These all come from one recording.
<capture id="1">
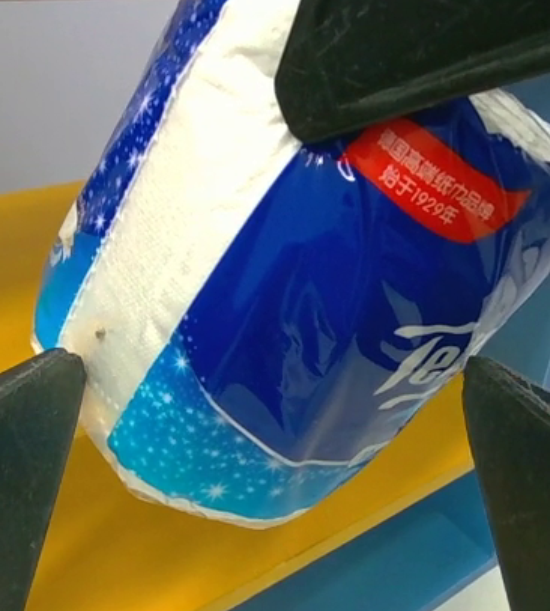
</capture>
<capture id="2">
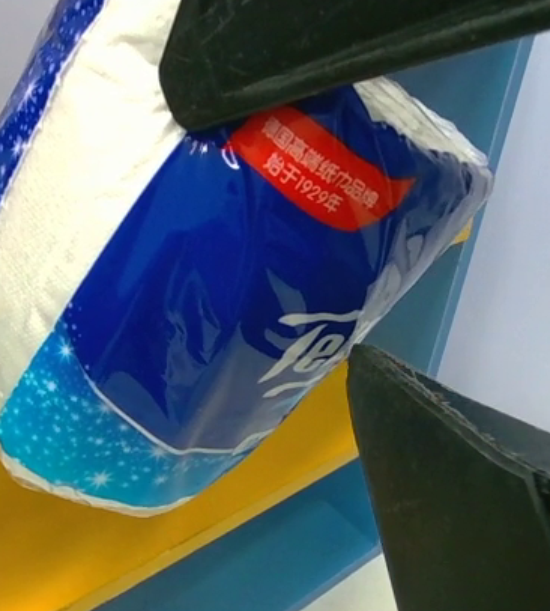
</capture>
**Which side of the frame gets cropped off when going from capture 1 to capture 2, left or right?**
Left.

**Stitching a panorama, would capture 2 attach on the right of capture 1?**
Yes.

